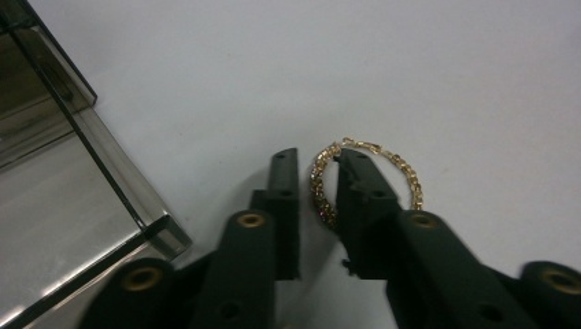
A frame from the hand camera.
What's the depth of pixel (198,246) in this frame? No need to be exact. ~0.10 m.
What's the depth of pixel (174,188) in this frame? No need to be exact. ~0.11 m.
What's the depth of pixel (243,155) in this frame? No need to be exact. ~0.12 m.
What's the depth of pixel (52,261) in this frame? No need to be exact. ~0.09 m.
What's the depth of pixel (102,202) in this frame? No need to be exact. ~0.10 m.
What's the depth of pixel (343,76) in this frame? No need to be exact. ~0.14 m.
